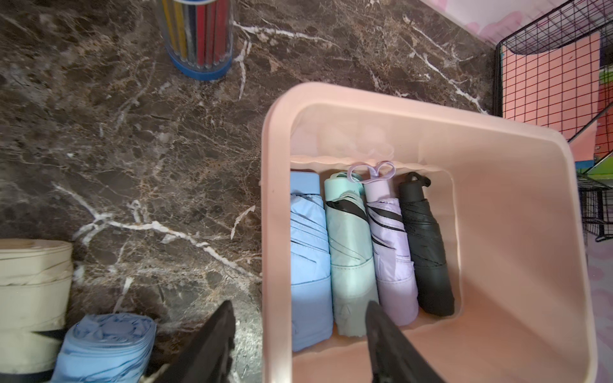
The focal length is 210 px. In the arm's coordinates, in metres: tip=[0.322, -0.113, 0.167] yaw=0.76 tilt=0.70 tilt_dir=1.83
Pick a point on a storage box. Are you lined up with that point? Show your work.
Storage box: at (503, 237)
Where the gripper would land if lowered vertically: (293, 305)
Error right in the picture ≈ 0.263 m
Error up in the picture ≈ 0.019 m
Picture right, in the arm's axes = (cos(yaw), sin(yaw)) = (cos(0.76), sin(0.76)) = (0.725, 0.689)
Picture up, in the arm's axes = (-sin(yaw), cos(yaw)) = (-0.689, 0.725)
Move = error right × picture right + error up × picture up = 0.263 × (0.725, 0.689) + 0.019 × (-0.689, 0.725) = (0.178, 0.195) m
Target = tip + move = (0.322, -0.113) + (0.178, 0.195) = (0.500, 0.082) m
Length of the move = √(0.178² + 0.195²) = 0.264 m
Lined up (within 0.02 m)? 0.264 ≥ 0.02, so no
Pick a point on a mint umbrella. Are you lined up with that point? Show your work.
Mint umbrella: at (354, 282)
Where the gripper would land if lowered vertically: (293, 305)
Error right in the picture ≈ 0.098 m
Error up in the picture ≈ -0.020 m (measured parallel to the ground, though from here the point appears above the landing spot)
Picture right, in the arm's axes = (cos(yaw), sin(yaw)) = (cos(0.76), sin(0.76)) = (0.725, 0.689)
Picture up, in the arm's axes = (-sin(yaw), cos(yaw)) = (-0.689, 0.725)
Move = error right × picture right + error up × picture up = 0.098 × (0.725, 0.689) + (-0.020) × (-0.689, 0.725) = (0.085, 0.053) m
Target = tip + move = (0.322, -0.113) + (0.085, 0.053) = (0.407, -0.060) m
Length of the move = √(0.085² + 0.053²) = 0.100 m
Lined up (within 0.02 m)? 0.100 ≥ 0.02, so no
